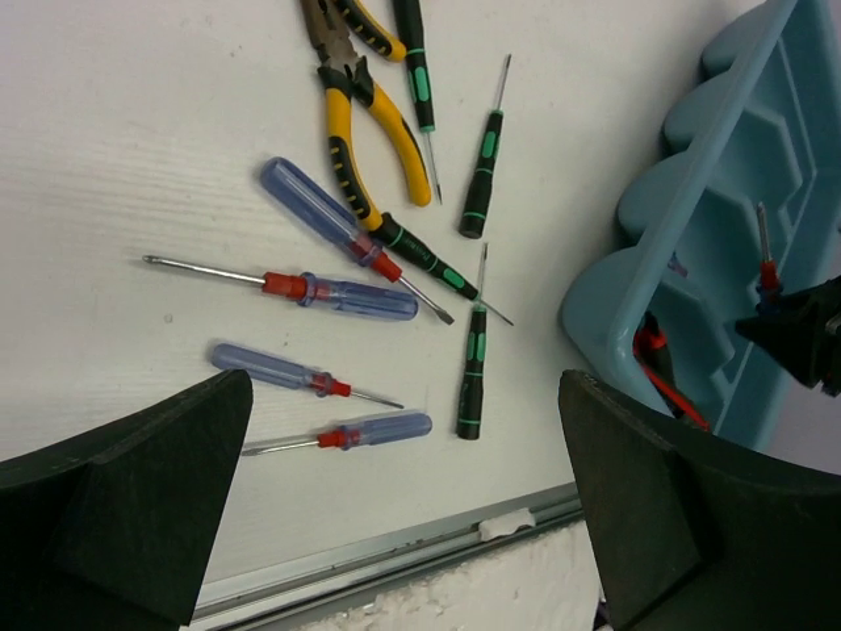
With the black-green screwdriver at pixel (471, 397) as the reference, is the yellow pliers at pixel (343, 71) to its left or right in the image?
Left
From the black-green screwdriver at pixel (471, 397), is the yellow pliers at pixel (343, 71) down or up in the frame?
Up
